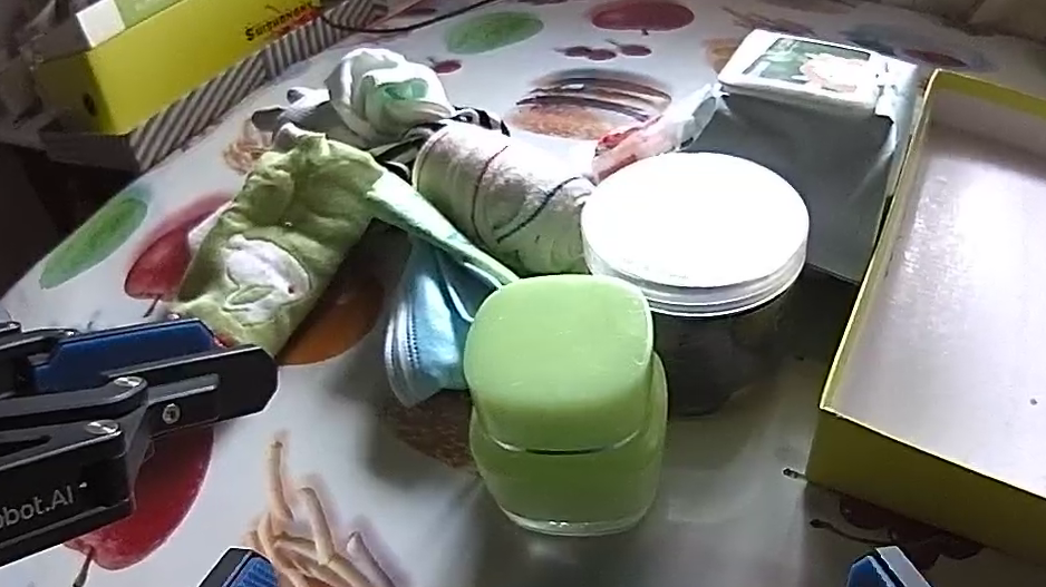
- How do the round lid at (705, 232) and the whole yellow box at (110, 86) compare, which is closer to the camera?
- The round lid, by the look of it.
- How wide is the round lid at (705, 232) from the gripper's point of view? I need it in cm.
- The round lid at (705, 232): about 6.7 centimeters.
